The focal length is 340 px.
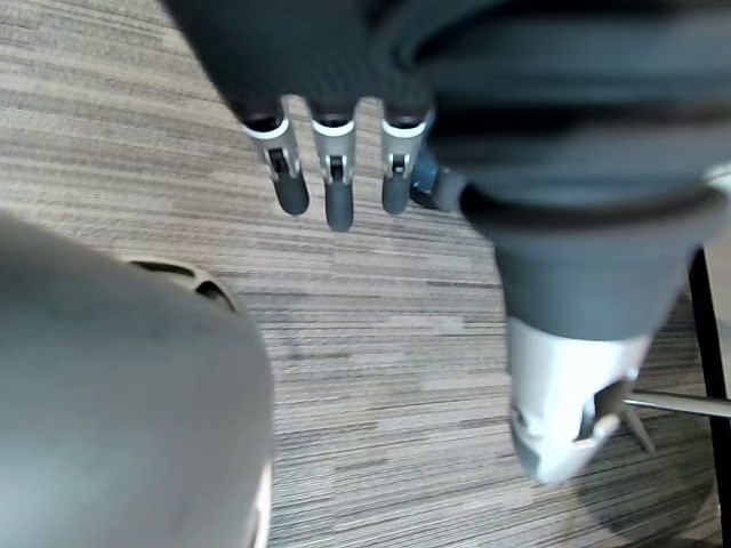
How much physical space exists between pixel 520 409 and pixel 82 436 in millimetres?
153

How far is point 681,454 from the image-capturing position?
0.857 m

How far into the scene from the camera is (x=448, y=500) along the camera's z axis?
0.621m

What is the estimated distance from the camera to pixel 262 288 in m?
0.546

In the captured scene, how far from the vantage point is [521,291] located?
76 mm

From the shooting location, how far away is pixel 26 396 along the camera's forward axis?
0.086 metres

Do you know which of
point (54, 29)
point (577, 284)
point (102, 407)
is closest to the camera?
point (577, 284)

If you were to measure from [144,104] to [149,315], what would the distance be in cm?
56.1

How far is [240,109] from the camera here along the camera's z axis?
9.8 centimetres

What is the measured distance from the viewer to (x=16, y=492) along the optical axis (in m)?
0.080

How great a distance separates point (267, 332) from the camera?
53.9 centimetres

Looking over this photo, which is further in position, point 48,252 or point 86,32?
point 86,32

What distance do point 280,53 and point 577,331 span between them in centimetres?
8.9

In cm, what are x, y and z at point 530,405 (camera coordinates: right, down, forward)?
(6.4, 5.0, 14.3)

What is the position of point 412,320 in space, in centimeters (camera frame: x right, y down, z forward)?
(6.9, 6.7, 64.4)

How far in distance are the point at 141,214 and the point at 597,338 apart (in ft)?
1.905

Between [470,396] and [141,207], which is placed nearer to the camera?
[141,207]

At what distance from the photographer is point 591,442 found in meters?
0.152

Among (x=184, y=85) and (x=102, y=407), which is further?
(x=184, y=85)

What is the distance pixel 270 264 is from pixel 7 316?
477mm

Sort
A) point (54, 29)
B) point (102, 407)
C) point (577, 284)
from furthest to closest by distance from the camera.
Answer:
point (54, 29) > point (102, 407) > point (577, 284)

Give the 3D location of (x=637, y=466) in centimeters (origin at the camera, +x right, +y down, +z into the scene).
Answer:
(61.0, 42.4, 80.4)

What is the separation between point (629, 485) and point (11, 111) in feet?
4.324
